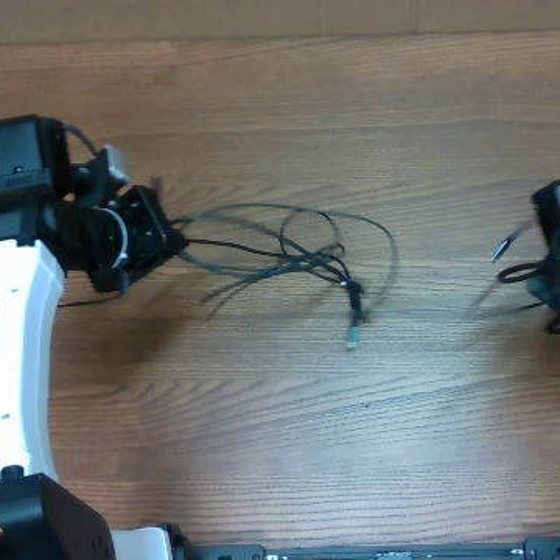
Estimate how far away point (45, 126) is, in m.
0.602
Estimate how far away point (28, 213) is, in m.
0.511
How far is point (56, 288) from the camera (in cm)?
52.2
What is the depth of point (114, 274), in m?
0.692
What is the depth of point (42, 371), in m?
0.481
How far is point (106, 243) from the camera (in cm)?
63.8
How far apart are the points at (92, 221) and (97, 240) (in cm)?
1.7
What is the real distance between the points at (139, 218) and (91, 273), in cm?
8.2
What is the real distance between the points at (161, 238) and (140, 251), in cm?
2.7
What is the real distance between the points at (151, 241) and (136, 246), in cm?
1.6
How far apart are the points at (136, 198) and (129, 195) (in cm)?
0.8
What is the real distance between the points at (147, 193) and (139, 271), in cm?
7.7
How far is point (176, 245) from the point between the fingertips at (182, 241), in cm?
3.1
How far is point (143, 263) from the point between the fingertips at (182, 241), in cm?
8.7
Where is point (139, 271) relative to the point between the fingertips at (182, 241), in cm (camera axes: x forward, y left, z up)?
-8.3, 2.3, -3.3
